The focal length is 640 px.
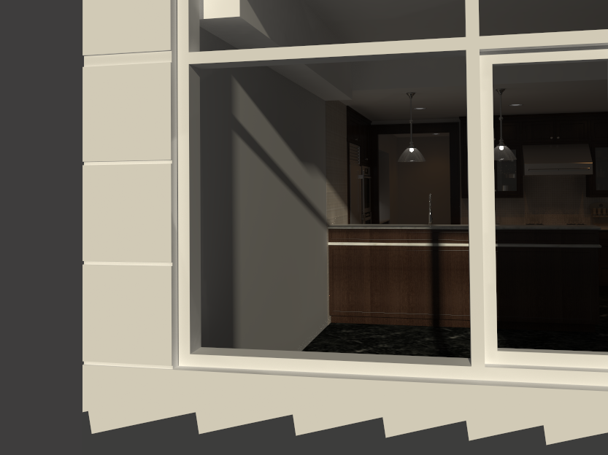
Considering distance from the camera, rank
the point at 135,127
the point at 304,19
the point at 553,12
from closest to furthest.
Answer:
1. the point at 135,127
2. the point at 304,19
3. the point at 553,12

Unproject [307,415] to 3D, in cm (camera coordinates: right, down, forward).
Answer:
(2, 92, 327)

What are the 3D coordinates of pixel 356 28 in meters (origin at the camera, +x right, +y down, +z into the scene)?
(0.48, -1.84, 5.82)

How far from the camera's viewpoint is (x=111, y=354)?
3.52 m

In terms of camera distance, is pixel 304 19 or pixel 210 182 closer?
pixel 210 182

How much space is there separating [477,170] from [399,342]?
359 centimetres

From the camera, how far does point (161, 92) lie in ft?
11.0

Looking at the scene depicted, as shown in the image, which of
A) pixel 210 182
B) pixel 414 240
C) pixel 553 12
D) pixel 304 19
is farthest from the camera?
pixel 414 240

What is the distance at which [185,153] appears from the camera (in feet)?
11.2

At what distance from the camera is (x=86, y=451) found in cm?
359

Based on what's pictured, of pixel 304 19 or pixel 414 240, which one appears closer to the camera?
pixel 304 19

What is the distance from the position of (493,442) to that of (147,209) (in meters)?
2.05

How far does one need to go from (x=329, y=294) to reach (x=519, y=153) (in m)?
4.13

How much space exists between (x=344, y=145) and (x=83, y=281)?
5.07 meters

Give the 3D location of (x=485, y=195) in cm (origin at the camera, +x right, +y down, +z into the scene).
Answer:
(89, -16, 315)

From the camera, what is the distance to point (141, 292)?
345 cm

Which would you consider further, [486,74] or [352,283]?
[352,283]

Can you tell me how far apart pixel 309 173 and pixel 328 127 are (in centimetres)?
104

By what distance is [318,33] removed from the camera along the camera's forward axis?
5417 millimetres

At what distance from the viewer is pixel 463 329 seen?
6926 millimetres

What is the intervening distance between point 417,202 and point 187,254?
35.2ft

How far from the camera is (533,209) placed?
980cm

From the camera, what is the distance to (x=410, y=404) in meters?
3.15
